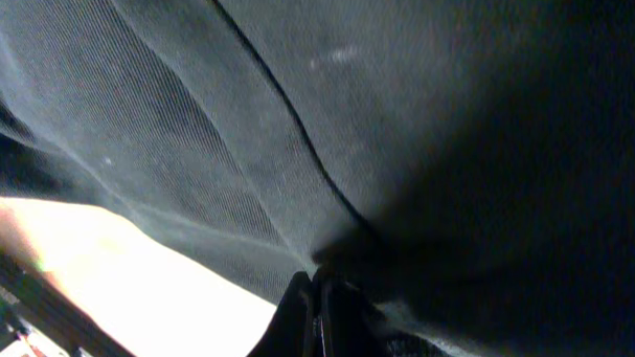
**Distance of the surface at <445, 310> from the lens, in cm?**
Around 9.5cm.

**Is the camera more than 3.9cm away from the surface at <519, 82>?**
yes

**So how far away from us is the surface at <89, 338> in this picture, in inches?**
It's 12.7in away.

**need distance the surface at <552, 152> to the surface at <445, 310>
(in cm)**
5.2cm or so.

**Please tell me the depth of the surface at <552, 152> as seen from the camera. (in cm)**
It's about 6.8cm away.

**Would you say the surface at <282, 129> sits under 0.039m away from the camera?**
no

